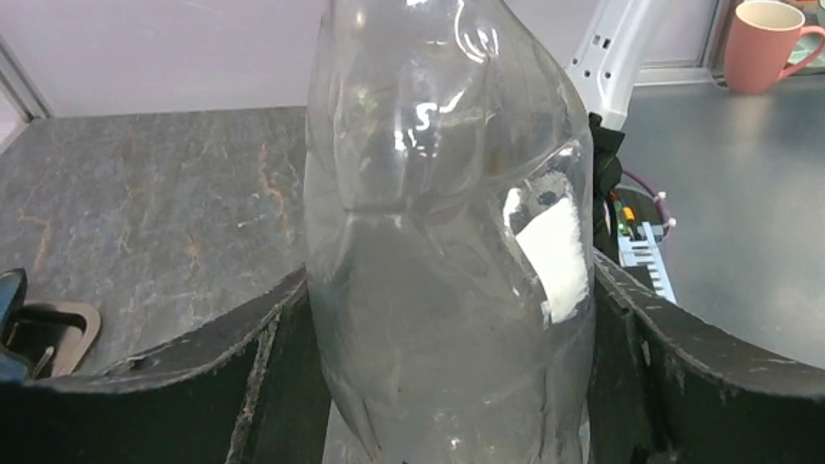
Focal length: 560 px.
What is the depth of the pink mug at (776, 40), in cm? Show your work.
True span ≈ 10.4 cm
Edges: (776, 2), (776, 82)
Span in pixels = 82 − 2 = 80 px
Distance = focal length × true span / span in pixels = 560 × 10.4 / 80 = 72.8 cm
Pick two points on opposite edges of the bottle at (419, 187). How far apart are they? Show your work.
True span ≈ 5.1 cm
Edges: (305, 187), (590, 187)
Span in pixels = 590 − 305 = 285 px
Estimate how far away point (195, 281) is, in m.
0.581
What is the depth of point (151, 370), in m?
0.073
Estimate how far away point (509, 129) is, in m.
0.093
